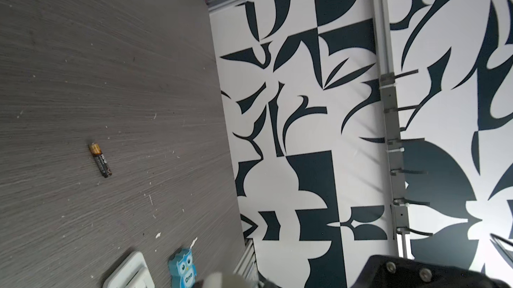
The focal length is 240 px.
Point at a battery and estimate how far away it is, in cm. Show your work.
Location: (95, 148)
Edges: (92, 143), (108, 176)
Apparent size = √((108 - 92)² + (176 - 143)²) = 37 px
True size ≈ 4.4 cm
Depth = focal length × true size / apparent size = 240 × 4.4 / 37 = 28.5 cm
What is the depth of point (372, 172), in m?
0.67
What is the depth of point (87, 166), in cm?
28.9
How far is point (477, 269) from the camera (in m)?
0.61
